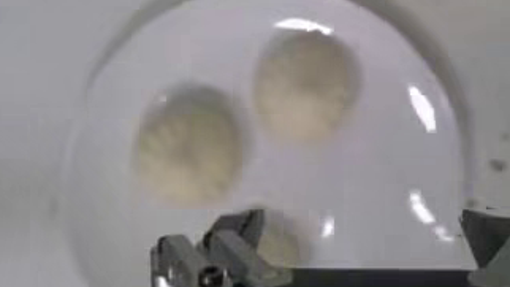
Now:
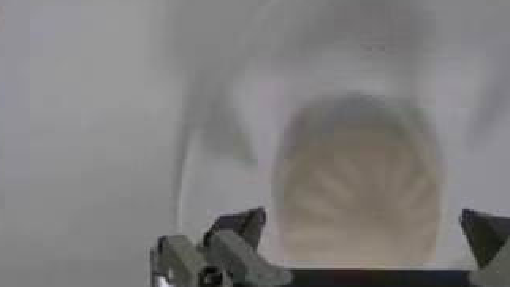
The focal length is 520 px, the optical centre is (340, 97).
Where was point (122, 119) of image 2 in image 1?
[49, 67]
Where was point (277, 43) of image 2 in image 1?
[160, 43]
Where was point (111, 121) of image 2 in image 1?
[42, 66]
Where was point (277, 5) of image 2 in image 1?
[165, 20]
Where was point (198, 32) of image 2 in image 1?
[113, 23]
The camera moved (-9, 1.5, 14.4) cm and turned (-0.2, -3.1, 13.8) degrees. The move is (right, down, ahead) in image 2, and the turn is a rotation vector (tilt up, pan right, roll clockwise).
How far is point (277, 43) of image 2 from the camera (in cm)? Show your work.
Same point in image 1: (160, 43)
Lens distortion: small
With the camera's turn undone = (160, 43) rotated by (0.2, 3.1, -13.8) degrees = (183, 83)
Parallax in x = 183 - 277 = -94 px
Pixels from centre = 183 - 340 = -157 px
Depth = (focal length · move right - pixels from centre · move ahead) / parallax = (520 · (-9) - (-157) · 14.4) / (-94) = (-4680 - (-2260.8)) / (-94) = -2419.2 / (-94) = 25.7 cm
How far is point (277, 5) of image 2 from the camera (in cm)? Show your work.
Same point in image 1: (165, 20)
Lens distortion: small
With the camera's turn undone = (165, 20) rotated by (0.2, 3.1, -13.8) degrees = (182, 59)
Parallax in x = 182 - 277 = -95 px
Pixels from centre = 182 - 340 = -158 px
Depth = (focal length · move right - pixels from centre · move ahead) / parallax = (520 · (-9) - (-158) · 14.4) / (-95) = (-4680 - (-2275.2)) / (-95) = -2404.8 / (-95) = 25.3 cm
